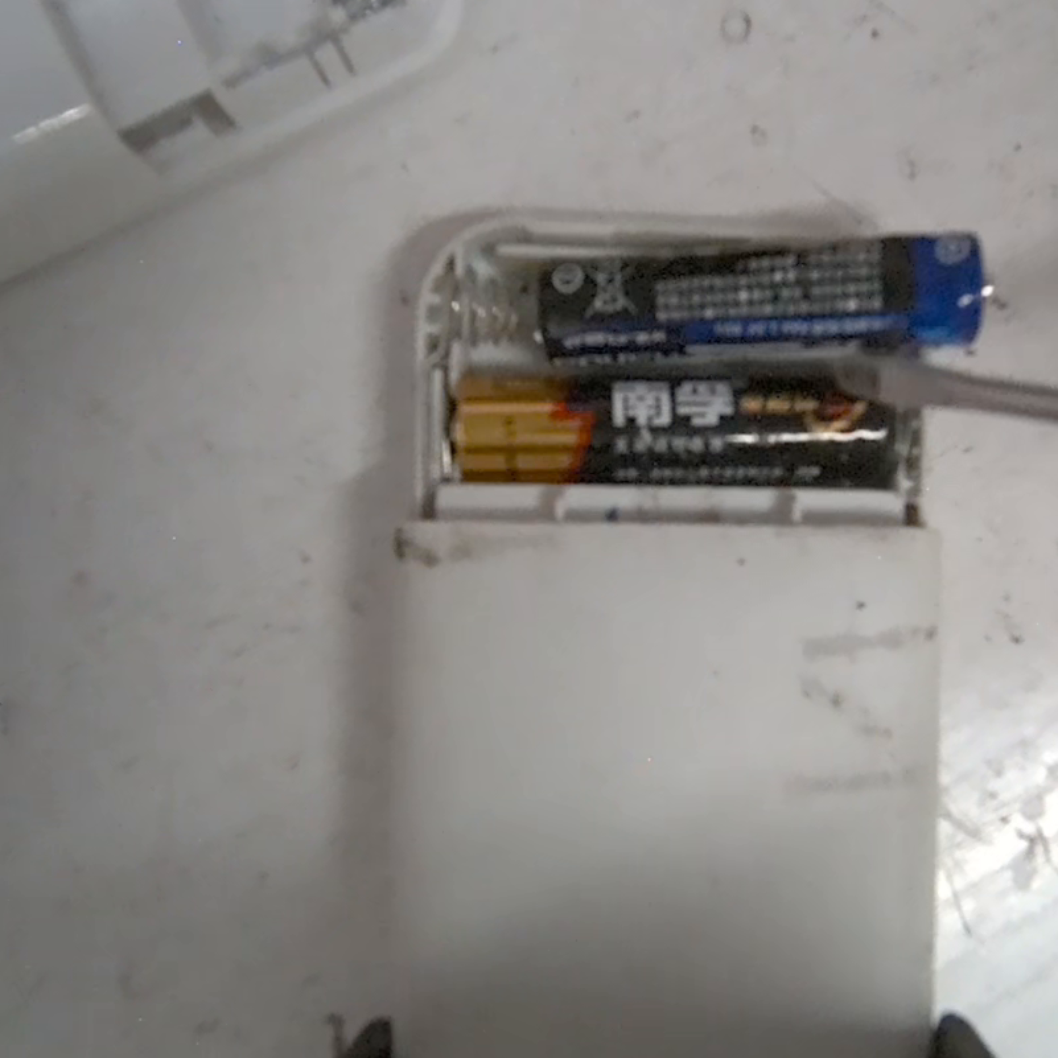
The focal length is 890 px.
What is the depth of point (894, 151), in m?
0.100
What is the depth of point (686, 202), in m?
0.098
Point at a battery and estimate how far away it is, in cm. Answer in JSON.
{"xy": [889, 291], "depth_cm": 8.5}
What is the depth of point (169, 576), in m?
0.095
